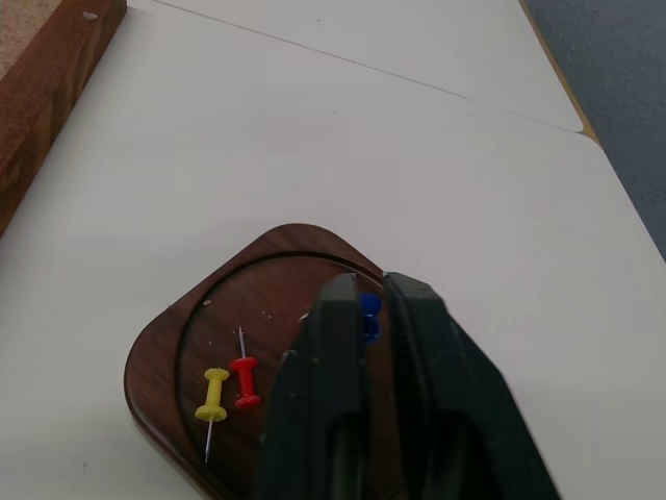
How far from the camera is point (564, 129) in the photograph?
0.31 meters

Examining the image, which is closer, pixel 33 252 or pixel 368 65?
pixel 33 252

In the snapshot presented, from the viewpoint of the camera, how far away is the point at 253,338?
0.13 m

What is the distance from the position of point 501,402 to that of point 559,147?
28.5cm

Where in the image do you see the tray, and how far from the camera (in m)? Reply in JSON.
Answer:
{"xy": [167, 365], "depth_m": 0.115}

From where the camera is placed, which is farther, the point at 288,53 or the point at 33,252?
the point at 288,53

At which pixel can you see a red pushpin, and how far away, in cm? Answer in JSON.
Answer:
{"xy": [245, 378], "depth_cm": 12.0}

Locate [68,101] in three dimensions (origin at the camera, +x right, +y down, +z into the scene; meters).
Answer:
(-0.109, -0.063, 0.169)

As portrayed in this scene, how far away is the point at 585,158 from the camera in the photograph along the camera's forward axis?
29.0cm

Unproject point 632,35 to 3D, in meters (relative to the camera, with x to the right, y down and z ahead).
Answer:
(0.318, -0.223, 0.414)

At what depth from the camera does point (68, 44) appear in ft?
0.58

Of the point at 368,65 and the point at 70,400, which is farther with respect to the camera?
the point at 368,65

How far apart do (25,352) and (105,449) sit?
3.7 centimetres

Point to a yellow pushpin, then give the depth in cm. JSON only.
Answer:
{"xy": [212, 391], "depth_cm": 11.4}

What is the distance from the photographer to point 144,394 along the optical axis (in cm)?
10.9

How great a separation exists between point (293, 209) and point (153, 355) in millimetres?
87

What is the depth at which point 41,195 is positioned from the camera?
145mm

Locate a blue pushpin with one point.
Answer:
(367, 314)

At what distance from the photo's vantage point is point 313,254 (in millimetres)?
153

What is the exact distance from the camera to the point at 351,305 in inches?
3.09
